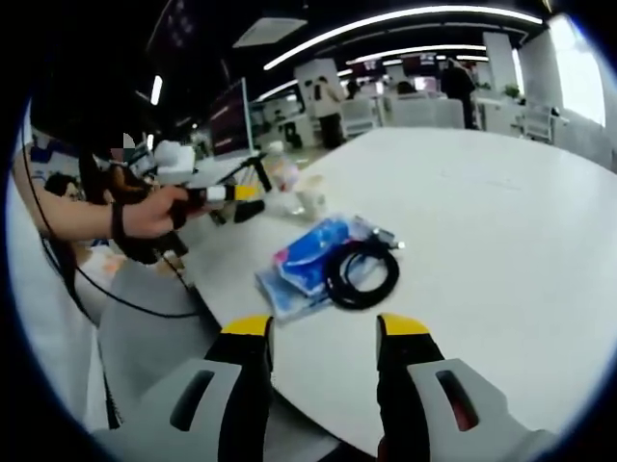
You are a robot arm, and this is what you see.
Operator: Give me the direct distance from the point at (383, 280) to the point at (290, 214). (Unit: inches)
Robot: 11.8 inches
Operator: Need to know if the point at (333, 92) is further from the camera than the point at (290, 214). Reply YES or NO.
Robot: YES
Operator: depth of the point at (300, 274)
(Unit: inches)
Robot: 11.1 inches
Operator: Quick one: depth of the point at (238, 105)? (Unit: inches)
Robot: 19.8 inches
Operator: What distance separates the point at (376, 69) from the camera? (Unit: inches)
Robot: 104.6 inches
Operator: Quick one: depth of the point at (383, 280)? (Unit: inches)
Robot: 10.5 inches
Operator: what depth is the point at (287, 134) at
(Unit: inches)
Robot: 168.9 inches
